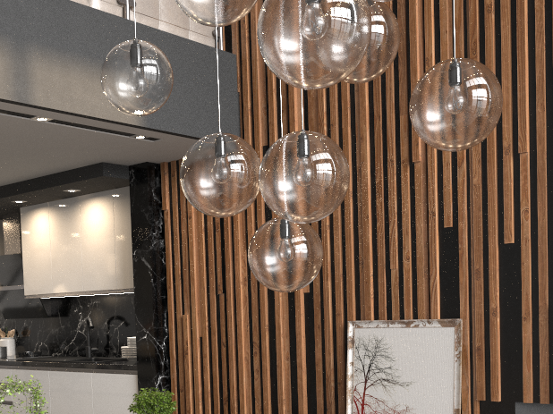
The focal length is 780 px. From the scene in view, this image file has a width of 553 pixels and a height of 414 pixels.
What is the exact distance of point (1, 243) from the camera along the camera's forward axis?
7.88m

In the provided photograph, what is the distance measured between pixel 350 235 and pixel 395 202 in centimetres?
34

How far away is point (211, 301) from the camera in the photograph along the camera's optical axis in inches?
217

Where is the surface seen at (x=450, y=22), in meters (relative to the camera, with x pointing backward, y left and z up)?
(-4.59, -0.93, 0.97)

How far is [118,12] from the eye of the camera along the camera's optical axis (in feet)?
15.9

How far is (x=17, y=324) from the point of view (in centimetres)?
778

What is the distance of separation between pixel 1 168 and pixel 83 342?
204cm

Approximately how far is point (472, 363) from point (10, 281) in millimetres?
4763

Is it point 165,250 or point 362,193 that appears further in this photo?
point 165,250

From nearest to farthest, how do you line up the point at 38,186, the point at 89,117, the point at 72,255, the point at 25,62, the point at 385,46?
the point at 385,46 → the point at 25,62 → the point at 89,117 → the point at 38,186 → the point at 72,255

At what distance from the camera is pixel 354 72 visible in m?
2.37

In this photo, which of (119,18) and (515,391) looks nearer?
(515,391)

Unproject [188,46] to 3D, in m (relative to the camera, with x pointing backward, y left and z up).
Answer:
(-5.13, 0.56, 0.98)

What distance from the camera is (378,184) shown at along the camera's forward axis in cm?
476

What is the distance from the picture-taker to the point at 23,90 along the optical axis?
4.10 m

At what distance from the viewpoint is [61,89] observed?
4.29 m

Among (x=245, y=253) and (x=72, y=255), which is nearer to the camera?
(x=245, y=253)

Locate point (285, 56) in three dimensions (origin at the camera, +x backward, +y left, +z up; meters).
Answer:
(-1.67, -0.02, 0.30)

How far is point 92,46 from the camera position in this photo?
14.8 ft

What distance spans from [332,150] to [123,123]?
2.80m

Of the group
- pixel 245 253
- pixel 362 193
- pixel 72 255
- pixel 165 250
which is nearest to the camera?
pixel 362 193

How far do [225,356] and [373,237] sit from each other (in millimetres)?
1408

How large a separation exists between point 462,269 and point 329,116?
1296mm
